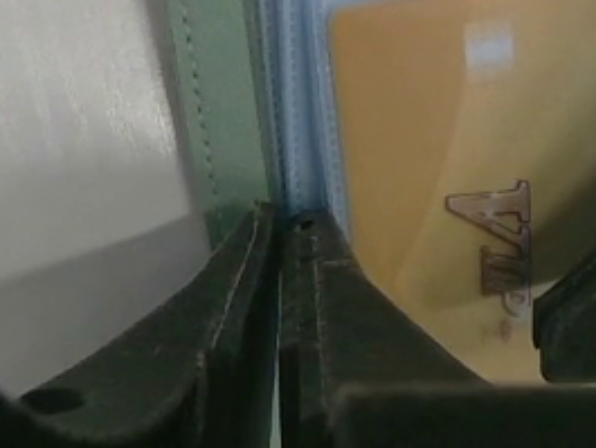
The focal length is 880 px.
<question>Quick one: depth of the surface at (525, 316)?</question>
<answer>About 16.5 centimetres.</answer>
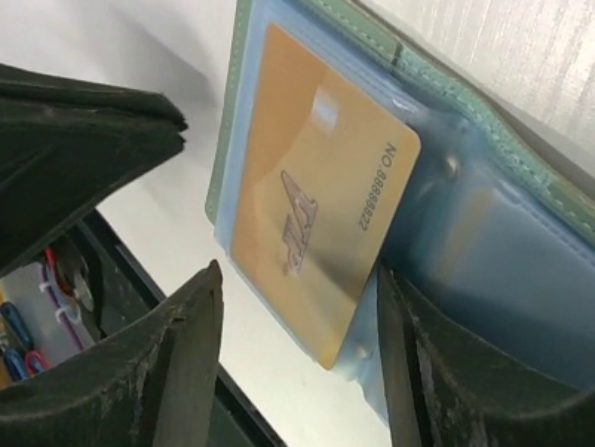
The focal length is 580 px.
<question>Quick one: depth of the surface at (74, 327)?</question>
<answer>About 51.4 centimetres.</answer>
